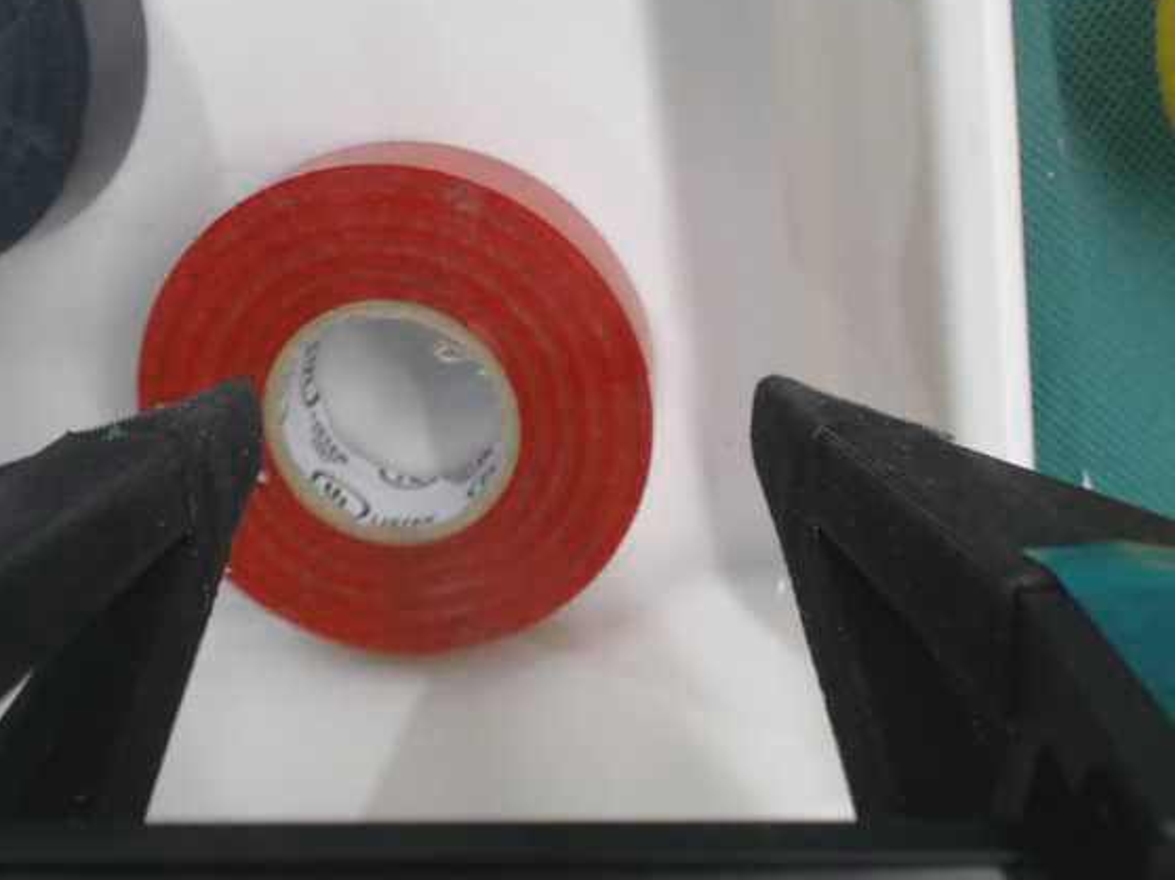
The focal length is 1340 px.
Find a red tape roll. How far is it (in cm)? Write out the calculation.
Position in the image: (401, 228)
Opposite edges: (298, 176), (532, 621)
Apparent size = √((532 − 298)² + (621 − 176)²) = 503 px
Actual size ≈ 7.1 cm
Depth = focal length × actual size ÷ apparent size = 1340 × 7.1 ÷ 503 = 18.9 cm
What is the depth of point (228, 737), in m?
0.22
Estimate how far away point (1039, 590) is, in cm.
9.5
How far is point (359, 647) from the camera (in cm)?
19.8
